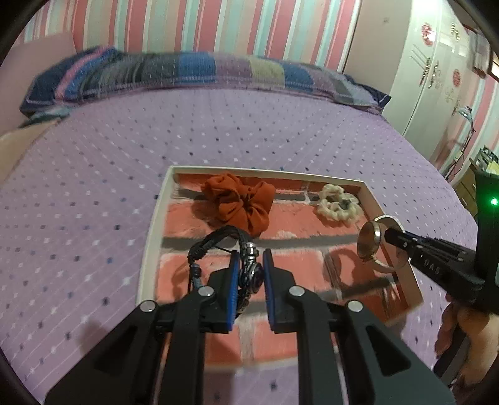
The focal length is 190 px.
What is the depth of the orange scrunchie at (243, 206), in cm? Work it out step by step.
Actual size ≈ 7.9 cm
Edges: (205, 196), (268, 211)
Apparent size = √((268 − 205)² + (211 − 196)²) = 65 px
Depth = focal length × actual size / apparent size = 190 × 7.9 / 65 = 23.1 cm
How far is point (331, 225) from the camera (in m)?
0.267
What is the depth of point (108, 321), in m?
0.128
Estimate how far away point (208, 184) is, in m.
0.219
